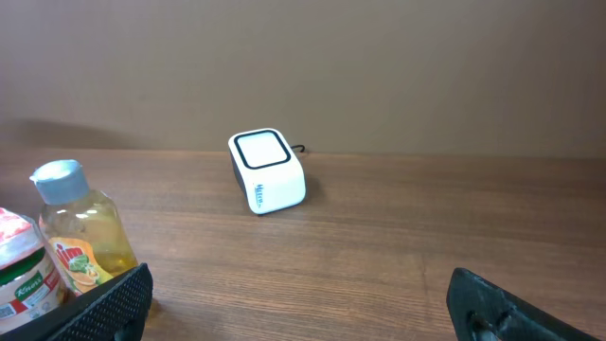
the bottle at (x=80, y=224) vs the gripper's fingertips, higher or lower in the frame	higher
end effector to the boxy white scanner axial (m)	0.329
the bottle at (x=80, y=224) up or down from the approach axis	down
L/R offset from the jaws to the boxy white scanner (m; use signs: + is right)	-0.047
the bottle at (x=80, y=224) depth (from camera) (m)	0.242
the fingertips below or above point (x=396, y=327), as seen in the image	above
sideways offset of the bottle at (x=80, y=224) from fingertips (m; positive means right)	-0.175
